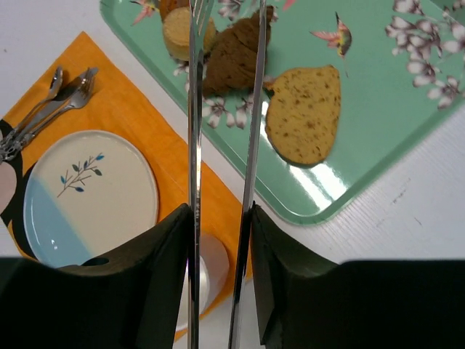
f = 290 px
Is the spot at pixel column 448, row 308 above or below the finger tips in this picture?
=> below
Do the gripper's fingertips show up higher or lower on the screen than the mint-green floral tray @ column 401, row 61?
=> lower
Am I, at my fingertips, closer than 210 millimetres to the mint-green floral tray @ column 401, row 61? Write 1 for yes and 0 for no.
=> 0
